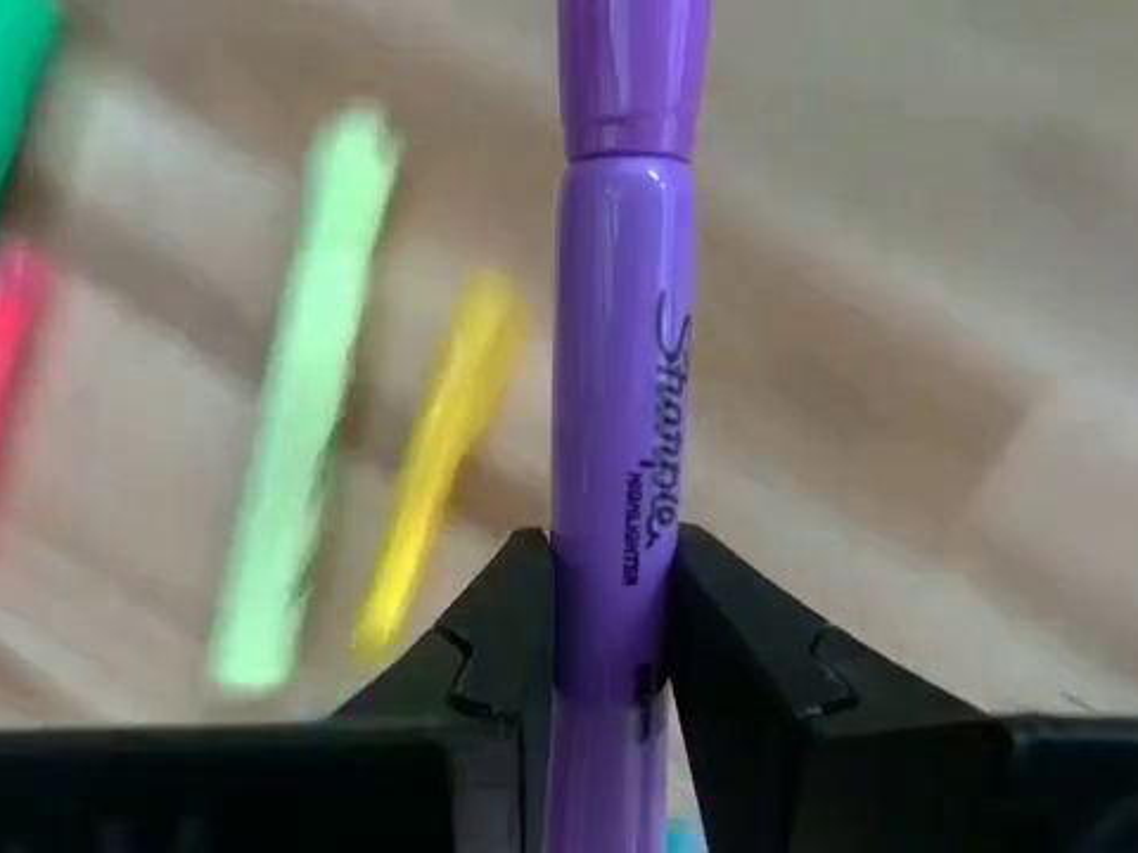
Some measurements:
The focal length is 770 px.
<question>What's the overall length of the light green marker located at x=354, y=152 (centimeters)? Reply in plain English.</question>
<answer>The true length of the light green marker located at x=354, y=152, not its pixel size, is 13.0 cm.</answer>
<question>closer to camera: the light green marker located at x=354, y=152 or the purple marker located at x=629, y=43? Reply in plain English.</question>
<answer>For the light green marker located at x=354, y=152 versus the purple marker located at x=629, y=43, closer to the camera is the purple marker.</answer>
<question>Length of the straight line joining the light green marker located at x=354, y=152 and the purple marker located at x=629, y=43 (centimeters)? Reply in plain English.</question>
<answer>Taking depth into account, the light green marker located at x=354, y=152 and the purple marker located at x=629, y=43 are 8.9 cm apart.</answer>
